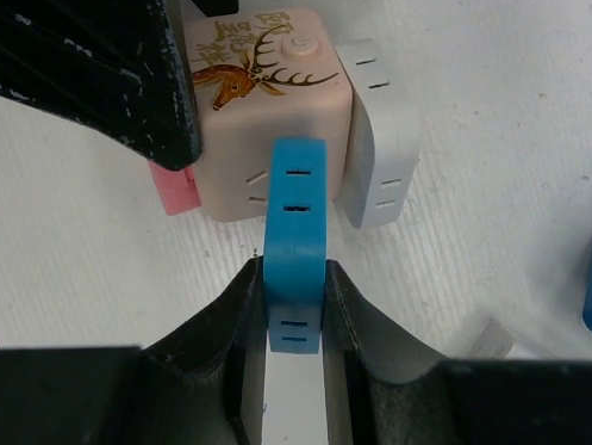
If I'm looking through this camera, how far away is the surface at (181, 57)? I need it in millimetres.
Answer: roughly 112 millimetres
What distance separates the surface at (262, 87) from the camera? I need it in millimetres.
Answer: roughly 147 millimetres
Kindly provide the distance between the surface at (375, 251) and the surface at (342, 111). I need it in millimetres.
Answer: roughly 95 millimetres
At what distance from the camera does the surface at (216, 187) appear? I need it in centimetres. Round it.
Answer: roughly 16 centimetres
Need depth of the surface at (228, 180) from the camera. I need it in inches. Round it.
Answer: roughly 6 inches
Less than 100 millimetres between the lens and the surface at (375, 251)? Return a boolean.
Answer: false
